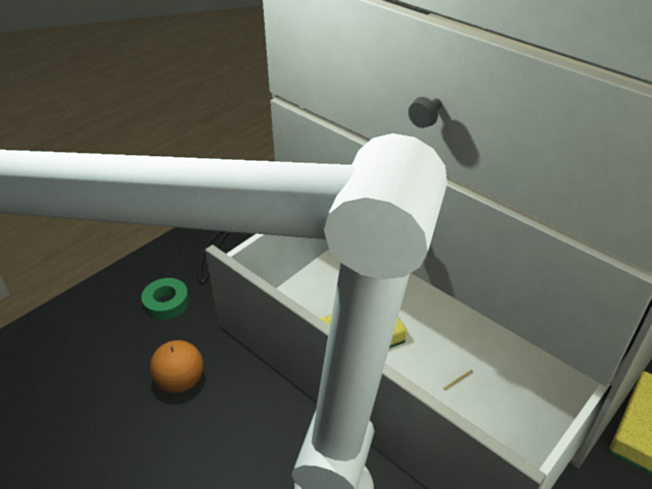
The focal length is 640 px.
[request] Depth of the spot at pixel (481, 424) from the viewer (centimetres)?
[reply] 75.5 cm
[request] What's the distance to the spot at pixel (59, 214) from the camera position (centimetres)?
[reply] 47.2 cm
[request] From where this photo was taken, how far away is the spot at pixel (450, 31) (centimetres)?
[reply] 53.0 cm
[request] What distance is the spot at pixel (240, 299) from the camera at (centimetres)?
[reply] 78.2 cm
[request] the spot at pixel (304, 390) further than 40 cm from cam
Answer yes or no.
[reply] yes
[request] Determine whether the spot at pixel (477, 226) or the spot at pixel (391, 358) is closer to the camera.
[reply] the spot at pixel (477, 226)
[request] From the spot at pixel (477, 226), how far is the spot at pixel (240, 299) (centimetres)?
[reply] 30.8 cm
